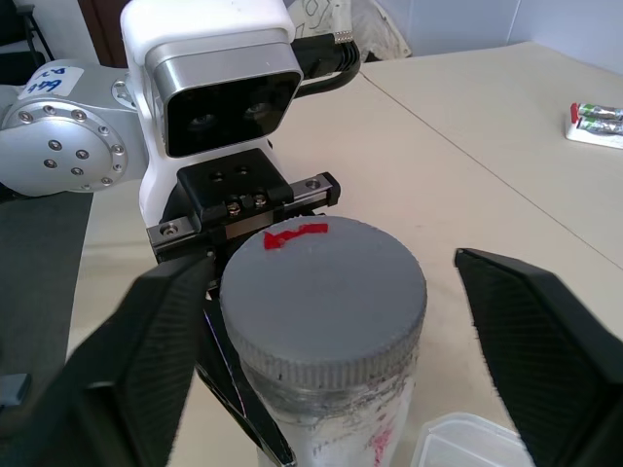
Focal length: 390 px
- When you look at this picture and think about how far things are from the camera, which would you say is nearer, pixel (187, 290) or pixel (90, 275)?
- pixel (187, 290)
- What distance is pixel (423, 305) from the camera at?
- approx. 8.4 cm
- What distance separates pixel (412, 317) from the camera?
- approx. 8.1 cm
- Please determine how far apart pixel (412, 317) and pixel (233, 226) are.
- approx. 7.7 cm
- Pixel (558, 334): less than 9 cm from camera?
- yes
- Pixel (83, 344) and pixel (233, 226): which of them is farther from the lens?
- pixel (233, 226)
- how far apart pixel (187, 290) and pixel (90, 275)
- approx. 26.8 cm
